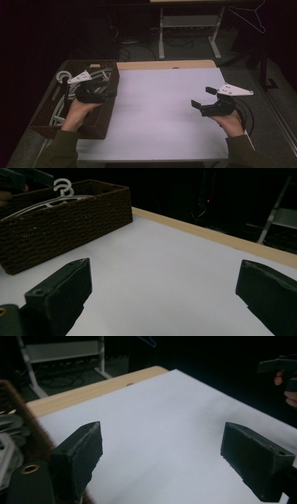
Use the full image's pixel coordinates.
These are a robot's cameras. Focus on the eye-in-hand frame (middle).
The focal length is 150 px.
<question>Can you estimate how far the spot at (232, 297) is from the basket at (63, 228)? No need to be exact.</question>
<answer>0.41 m.</answer>
<question>Could you estimate how far the basket at (63, 228) is from the camera? No need to be exact.</question>
<answer>0.39 m.</answer>
<question>Which has the lower depth value, the spot at (99, 295) or the spot at (185, 315)?</question>
<answer>The spot at (185, 315).</answer>
<question>The spot at (97, 292) is how far from the camera? No need to be exact.</question>
<answer>0.30 m.</answer>
